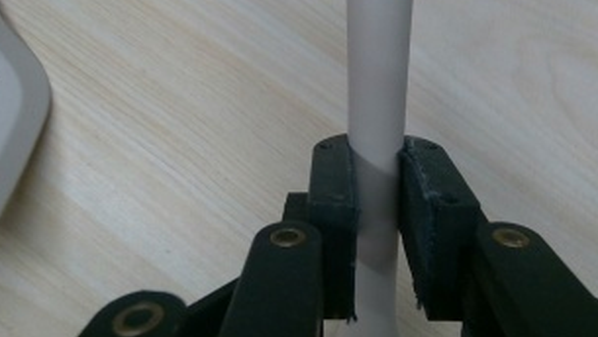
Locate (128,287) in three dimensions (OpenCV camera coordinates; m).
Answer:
(-0.060, 0.042, 0.161)

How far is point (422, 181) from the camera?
73mm

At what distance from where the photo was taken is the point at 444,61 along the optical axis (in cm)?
15.4

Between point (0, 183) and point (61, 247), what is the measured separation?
31 millimetres

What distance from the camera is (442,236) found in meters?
0.068

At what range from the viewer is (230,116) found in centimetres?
16.3

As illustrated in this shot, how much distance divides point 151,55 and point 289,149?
66mm

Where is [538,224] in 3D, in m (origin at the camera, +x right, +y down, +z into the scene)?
(0.084, 0.020, 0.144)

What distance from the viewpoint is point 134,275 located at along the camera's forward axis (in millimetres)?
161

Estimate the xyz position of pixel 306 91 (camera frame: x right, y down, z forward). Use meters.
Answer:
(0.003, -0.029, 0.160)

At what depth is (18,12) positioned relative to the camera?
0.180 metres

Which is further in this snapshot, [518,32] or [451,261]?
[518,32]

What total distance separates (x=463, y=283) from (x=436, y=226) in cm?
1.2

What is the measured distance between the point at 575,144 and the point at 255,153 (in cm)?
11.6

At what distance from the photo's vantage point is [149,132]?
16.6 cm

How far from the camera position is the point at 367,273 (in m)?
0.096

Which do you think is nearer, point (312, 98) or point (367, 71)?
point (367, 71)

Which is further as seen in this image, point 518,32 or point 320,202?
point 518,32

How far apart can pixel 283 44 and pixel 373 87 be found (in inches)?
3.85

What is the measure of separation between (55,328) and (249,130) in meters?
0.099

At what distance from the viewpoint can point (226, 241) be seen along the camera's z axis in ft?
0.518
